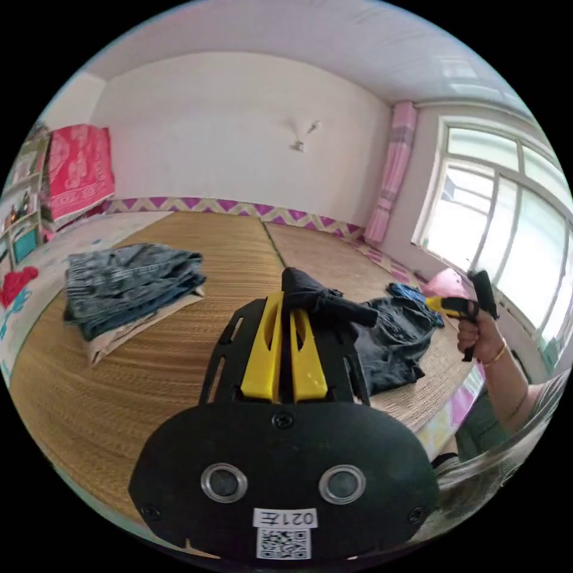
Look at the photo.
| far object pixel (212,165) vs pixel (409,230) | pixel (409,230) |
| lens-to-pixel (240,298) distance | 0.62 metres |
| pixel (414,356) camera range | 0.53 metres |
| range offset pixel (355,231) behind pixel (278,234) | 1.09 metres |
